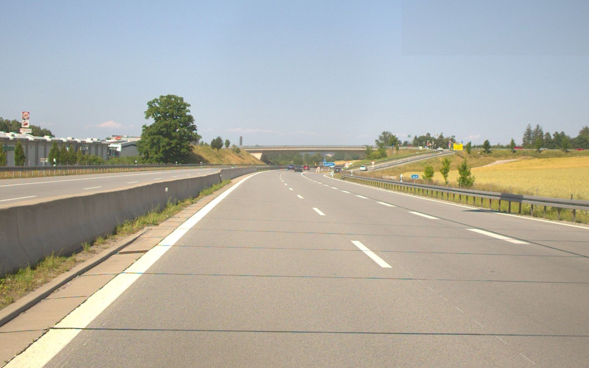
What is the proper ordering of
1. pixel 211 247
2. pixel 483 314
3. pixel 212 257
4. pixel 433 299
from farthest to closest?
pixel 211 247 → pixel 212 257 → pixel 433 299 → pixel 483 314

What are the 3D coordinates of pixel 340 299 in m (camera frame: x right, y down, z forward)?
(0.52, 1.30, 12.73)

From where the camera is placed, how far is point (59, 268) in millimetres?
15098

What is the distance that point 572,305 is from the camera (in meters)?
12.7

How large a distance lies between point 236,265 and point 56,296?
433 cm

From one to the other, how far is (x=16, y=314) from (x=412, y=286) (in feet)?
17.7

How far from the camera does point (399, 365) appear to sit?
28.3 feet

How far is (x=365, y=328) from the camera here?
10.5 meters

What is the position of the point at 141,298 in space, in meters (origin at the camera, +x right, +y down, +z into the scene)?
(-1.70, 1.27, 12.56)

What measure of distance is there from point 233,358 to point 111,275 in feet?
21.1

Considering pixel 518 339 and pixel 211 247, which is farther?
pixel 211 247

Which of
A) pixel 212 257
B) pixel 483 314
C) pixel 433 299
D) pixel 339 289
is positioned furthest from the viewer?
pixel 212 257

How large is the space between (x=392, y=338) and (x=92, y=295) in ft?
14.3

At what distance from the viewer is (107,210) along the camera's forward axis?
70.7 feet

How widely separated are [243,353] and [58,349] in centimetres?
149

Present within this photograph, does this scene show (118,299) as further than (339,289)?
No

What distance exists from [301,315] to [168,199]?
21.7 m

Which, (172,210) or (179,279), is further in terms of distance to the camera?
(172,210)

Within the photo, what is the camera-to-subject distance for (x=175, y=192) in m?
34.9

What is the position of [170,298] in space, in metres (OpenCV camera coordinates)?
(-1.38, 1.26, 12.53)

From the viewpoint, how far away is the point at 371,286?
14.3 metres

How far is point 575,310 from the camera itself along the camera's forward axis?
40.3ft

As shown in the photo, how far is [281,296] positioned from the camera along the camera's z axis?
1297cm
